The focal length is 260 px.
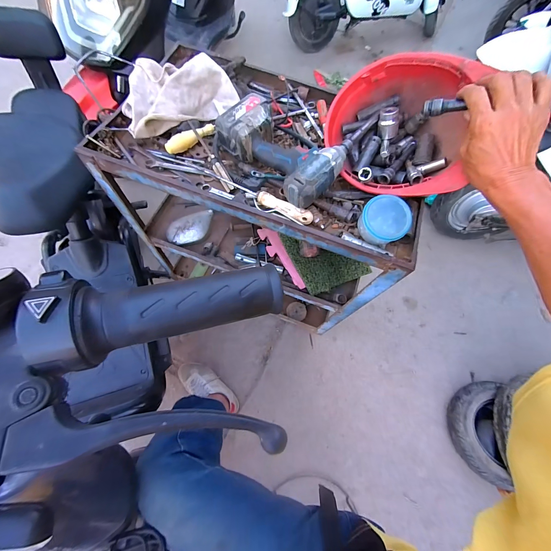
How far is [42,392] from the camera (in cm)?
12.8

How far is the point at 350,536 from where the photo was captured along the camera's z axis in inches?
16.57

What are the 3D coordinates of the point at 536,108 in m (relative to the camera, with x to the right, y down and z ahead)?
(0.318, -0.203, 0.315)

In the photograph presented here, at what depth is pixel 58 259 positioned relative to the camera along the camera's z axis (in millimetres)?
772

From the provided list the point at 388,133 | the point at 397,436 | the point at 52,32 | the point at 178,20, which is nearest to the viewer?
the point at 388,133

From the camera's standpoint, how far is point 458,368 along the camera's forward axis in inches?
40.45

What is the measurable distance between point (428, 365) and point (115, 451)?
42.46 inches

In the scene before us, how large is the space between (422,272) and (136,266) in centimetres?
118.8

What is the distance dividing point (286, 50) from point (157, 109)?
5.836 ft

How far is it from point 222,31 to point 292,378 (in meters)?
1.686

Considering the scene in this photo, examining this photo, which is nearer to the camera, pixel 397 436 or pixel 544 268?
pixel 544 268

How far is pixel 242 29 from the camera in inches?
67.94

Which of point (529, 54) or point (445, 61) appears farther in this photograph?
point (529, 54)

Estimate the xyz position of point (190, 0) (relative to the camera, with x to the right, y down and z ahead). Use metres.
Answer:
(-0.402, -1.296, 1.220)

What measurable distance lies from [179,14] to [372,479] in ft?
6.986

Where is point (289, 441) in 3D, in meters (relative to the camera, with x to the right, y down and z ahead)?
(0.052, 0.596, 0.930)

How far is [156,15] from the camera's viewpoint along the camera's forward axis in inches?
33.56

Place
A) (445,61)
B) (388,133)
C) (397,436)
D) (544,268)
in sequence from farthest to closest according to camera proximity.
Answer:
(397,436) > (388,133) > (445,61) > (544,268)

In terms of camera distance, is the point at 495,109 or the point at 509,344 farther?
the point at 509,344

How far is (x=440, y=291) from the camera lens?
117.2cm

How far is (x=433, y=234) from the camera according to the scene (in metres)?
1.220

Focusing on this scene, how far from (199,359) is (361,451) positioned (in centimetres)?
68.3

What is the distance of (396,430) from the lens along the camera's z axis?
94.8cm
